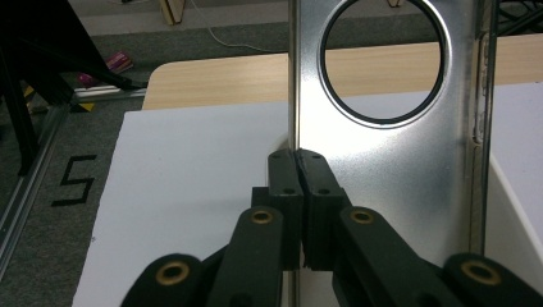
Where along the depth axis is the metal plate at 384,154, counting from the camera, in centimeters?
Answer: approx. 12 centimeters
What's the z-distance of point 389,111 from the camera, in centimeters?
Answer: approx. 26 centimeters
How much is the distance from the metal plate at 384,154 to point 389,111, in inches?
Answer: approx. 6 inches
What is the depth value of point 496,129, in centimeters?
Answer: approx. 24 centimeters
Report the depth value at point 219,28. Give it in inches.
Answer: approx. 59 inches
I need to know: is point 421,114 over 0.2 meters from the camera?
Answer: no
